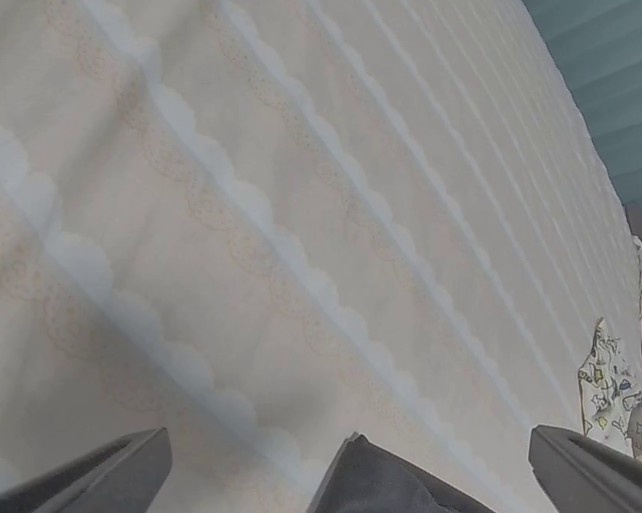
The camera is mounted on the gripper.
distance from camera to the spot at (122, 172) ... 5.9 inches
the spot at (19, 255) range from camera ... 4.6 inches
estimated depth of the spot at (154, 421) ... 5.4 inches
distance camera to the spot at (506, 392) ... 12.4 inches
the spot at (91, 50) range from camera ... 5.7 inches
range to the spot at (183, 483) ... 5.4 inches
